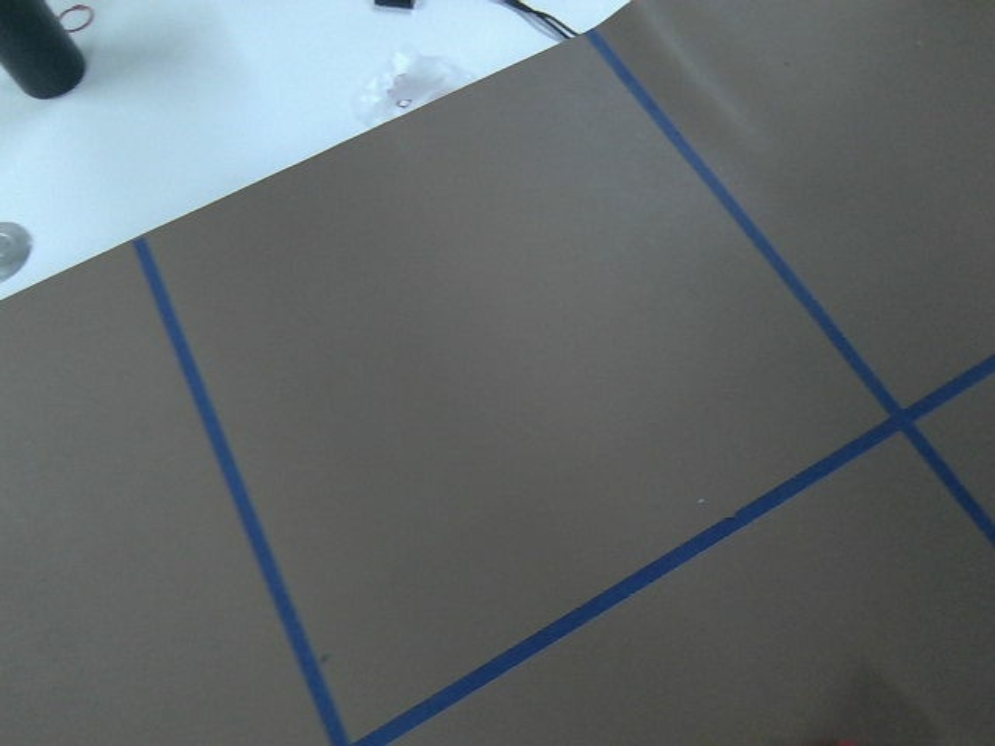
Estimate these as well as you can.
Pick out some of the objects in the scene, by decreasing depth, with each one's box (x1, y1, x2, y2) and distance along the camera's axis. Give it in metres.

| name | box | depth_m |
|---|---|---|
| clear plastic bag | [354, 50, 474, 126] | 0.612 |
| black cylinder | [0, 0, 86, 98] | 0.594 |
| round metal object | [0, 222, 31, 281] | 0.576 |

